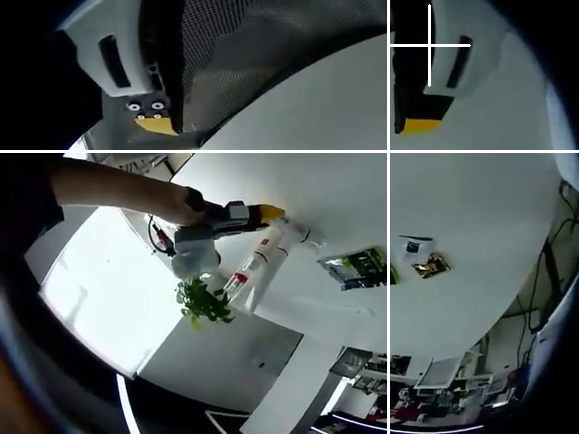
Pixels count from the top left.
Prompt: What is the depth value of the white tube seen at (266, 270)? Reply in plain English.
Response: The z-distance from the camera to the white tube seen at (266, 270) is 0.365 meters.

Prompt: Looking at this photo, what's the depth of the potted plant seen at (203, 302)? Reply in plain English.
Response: Looking through the camera, the potted plant seen at (203, 302) is about 0.920 meters away.

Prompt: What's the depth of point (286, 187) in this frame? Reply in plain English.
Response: Point (286, 187) lies at roughly 0.327 meters from the camera.

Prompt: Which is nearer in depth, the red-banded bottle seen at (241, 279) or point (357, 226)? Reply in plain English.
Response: Checking the red-banded bottle seen at (241, 279) against point (357, 226), the one with less depth is point (357, 226).

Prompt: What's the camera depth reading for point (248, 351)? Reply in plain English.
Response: From the lens, point (248, 351) is about 2.613 meters away.

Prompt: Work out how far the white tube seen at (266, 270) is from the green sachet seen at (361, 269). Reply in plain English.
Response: The white tube seen at (266, 270) and the green sachet seen at (361, 269) are 0.196 meters apart.

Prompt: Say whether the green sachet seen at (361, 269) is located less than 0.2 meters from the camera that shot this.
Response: No

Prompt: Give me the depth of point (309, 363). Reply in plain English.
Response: Measured from the camera, point (309, 363) is 2.241 meters away.

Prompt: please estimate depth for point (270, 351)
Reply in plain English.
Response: Point (270, 351) appears at a camera distance of 2.885 meters.

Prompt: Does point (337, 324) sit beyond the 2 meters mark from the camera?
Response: No

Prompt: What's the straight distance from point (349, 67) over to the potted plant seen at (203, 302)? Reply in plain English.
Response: Point (349, 67) and the potted plant seen at (203, 302) sit about 1.134 meters from each other.

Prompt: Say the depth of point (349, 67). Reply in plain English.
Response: The camera's distance to point (349, 67) comes out to 0.154 meters.

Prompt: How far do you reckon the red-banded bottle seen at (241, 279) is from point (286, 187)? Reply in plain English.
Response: The direct distance between the red-banded bottle seen at (241, 279) and point (286, 187) works out to 0.215 meters.

